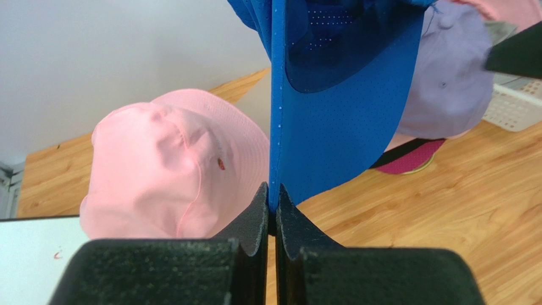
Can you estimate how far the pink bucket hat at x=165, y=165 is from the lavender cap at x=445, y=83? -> The vector from the lavender cap at x=445, y=83 to the pink bucket hat at x=165, y=165 has a length of 0.316 metres.
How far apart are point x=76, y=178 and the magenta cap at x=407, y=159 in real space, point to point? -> Measured point to point, point x=76, y=178 and the magenta cap at x=407, y=159 are 0.644 metres apart.
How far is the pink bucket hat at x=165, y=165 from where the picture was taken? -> From where the picture was taken, the pink bucket hat at x=165, y=165 is about 0.263 metres away.
